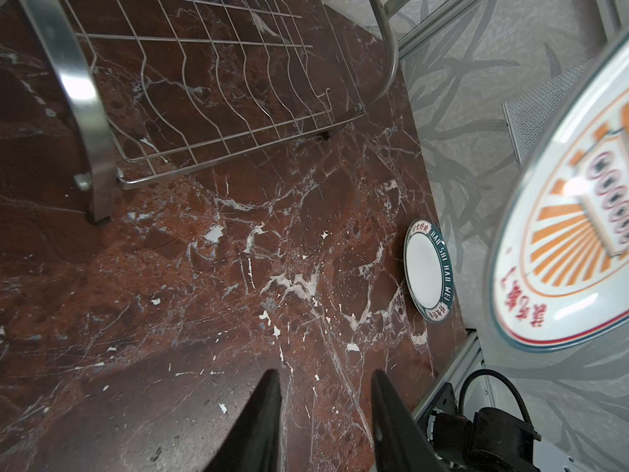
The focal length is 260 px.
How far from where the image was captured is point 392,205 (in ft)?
1.726

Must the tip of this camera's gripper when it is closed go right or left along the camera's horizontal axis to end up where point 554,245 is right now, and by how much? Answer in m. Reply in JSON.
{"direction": "right", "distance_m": 0.106}

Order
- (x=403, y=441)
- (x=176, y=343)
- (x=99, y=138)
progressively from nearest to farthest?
(x=403, y=441)
(x=99, y=138)
(x=176, y=343)

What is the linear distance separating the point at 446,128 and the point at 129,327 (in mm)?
738

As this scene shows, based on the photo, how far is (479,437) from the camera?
1.257 feet

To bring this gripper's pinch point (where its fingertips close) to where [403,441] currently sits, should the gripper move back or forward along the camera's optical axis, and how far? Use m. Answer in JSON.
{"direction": "back", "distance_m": 0.032}

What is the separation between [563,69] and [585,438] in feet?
2.414

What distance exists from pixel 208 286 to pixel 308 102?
29.7cm

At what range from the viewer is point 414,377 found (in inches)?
18.52

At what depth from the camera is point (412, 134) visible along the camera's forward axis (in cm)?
64.5

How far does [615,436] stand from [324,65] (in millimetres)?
904

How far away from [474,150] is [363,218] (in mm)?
390

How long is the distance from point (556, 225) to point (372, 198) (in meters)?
0.381

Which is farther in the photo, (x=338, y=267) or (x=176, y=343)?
(x=338, y=267)

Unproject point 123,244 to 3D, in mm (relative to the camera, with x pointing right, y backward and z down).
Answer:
(-161, -234, 6)

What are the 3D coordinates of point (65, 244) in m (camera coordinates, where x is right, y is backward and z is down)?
(-0.188, -0.212, 0.006)

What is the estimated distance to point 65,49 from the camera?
4.29 inches

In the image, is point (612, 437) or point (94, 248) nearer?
point (94, 248)

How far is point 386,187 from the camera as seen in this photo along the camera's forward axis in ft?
1.711

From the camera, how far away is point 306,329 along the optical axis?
0.338m

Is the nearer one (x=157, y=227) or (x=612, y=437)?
(x=157, y=227)

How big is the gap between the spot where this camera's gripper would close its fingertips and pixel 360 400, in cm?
33.3

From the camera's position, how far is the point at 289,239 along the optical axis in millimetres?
347

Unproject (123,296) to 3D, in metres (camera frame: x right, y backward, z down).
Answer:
(-0.156, -0.228, 0.047)

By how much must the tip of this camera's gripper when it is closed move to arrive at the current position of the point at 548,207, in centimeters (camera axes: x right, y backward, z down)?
(8.8, -0.5, -6.1)

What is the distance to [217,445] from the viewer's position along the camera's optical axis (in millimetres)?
252

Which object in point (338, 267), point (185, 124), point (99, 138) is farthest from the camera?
point (338, 267)
